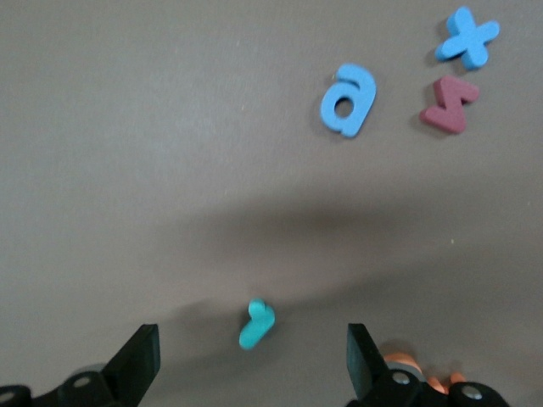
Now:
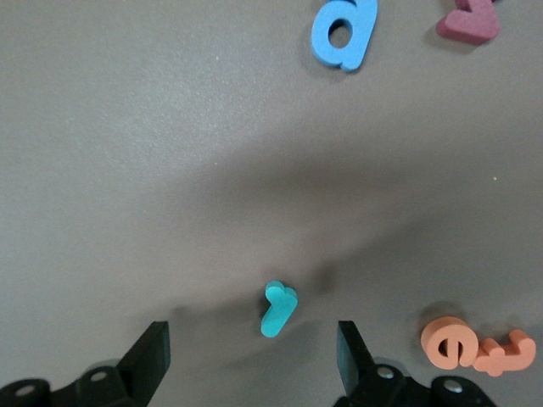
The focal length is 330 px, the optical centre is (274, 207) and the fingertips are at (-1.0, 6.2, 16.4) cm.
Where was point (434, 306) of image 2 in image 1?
[391, 343]
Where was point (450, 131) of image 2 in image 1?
[420, 197]
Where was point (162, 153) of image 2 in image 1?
[182, 175]
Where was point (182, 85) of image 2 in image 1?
[210, 123]
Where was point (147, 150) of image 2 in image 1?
[169, 170]
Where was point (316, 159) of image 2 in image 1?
[309, 202]
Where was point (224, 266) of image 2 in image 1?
[216, 279]
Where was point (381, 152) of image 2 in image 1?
[364, 205]
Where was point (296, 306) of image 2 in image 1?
[273, 324]
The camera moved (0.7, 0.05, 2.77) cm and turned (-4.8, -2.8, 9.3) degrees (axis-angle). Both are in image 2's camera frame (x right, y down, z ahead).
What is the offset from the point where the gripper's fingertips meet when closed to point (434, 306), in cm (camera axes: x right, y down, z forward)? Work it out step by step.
Match in image 1: (391, 343)
Lens distortion: small
Corrected for the turn = (391, 343) rotated by (4.8, 2.8, -9.3) degrees = (424, 293)
Shift in y = 293 - 306 = -13 px
Pixels from centre = 293 - 207 = 86 px
Depth = (focal length · move down - pixels from centre · move ahead) / shift = (330 · 0.05 - 86 · 2.77) / (-13) = (16.5 - 238.22) / (-13) = -221.72 / (-13) = 17.1 cm
Right of the camera = (x - centre x) · depth / focal length = (434 - 274) · 17.1 / 330 = 8.3 cm
Down from the camera = (y - centre y) · depth / focal length = (306 - 207) · 17.1 / 330 = 5.1 cm
Offset = (right, down, depth) - fingertips = (8.3, 5.1, 17.1) - (-1.0, 6.2, 16.4) = (9.3, -1.1, 0.7) cm
Is that point where the fingertips would close? no
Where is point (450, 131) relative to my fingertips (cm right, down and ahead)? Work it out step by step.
Match in image 1: (420, 197)
Lens distortion: small
Corrected for the turn = (420, 197) rotated by (4.8, 2.8, -9.3) degrees = (435, 143)
Shift in x = 435 - 450 = -15 px
Pixels from centre = 435 - 274 = 161 px
Depth = (focal length · move right - pixels from centre · move ahead) / shift = (330 · 0.7 - 161 · 2.77) / (-15) = (231 - 445.97) / (-15) = -214.97 / (-15) = 14.3 cm
Right of the camera = (x - centre x) · depth / focal length = (450 - 274) · 14.3 / 330 = 7.6 cm
Down from the camera = (y - centre y) · depth / focal length = (131 - 207) · 14.3 / 330 = -3.3 cm
Offset = (right, down, depth) - fingertips = (7.6, -3.3, 14.3) - (-1.0, 6.2, 16.4) = (8.6, -9.5, -2.1) cm
Is that point where the fingertips would close? no
